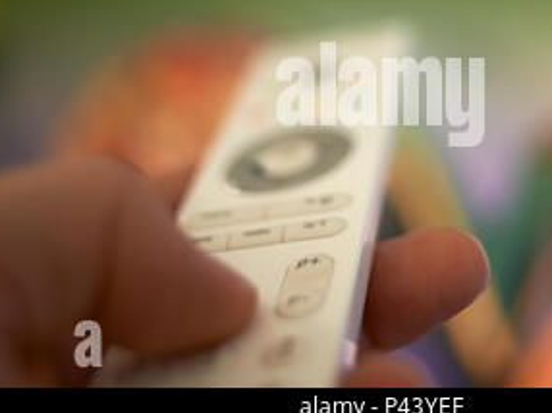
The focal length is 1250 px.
How wide should I open the fingers to get around the television remote control at (286, 228)? About 4.4 cm
What is the length of the circular navigation button at (288, 159) at its widest or tallest, whichever is longer? About 3.3 cm
